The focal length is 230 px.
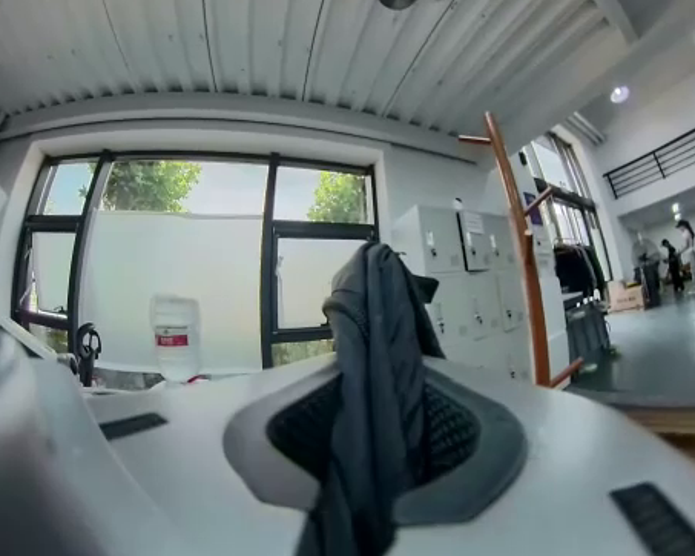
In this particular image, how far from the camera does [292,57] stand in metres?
1.19

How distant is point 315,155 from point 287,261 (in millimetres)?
989

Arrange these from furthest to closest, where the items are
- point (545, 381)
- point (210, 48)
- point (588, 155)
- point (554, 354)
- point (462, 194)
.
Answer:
1. point (588, 155)
2. point (462, 194)
3. point (554, 354)
4. point (210, 48)
5. point (545, 381)

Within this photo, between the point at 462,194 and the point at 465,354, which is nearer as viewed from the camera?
the point at 465,354

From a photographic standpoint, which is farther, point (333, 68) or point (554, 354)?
point (554, 354)

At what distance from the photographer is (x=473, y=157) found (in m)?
2.09

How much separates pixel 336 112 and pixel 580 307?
313.7cm

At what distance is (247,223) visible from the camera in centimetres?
183.9

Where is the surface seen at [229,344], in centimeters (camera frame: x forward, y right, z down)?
(170.9, -88.8, 51.5)

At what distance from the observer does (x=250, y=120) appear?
1573 mm

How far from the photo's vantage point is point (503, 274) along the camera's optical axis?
149.5 centimetres

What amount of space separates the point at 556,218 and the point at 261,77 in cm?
480.0

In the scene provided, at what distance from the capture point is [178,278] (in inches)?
65.34

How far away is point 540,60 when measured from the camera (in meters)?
0.92

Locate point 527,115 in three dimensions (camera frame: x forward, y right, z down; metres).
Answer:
(1.437, 1.665, -1.482)

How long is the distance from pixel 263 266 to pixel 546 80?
2.88 metres

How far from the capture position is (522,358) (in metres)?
1.45

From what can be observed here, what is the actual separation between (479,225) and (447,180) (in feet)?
2.69

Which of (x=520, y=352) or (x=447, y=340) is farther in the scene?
(x=520, y=352)

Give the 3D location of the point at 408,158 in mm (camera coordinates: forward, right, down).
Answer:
(1951, 565, -1122)

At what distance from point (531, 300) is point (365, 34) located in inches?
69.05

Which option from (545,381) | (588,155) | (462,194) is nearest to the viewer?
(545,381)

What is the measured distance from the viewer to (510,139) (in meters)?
1.72
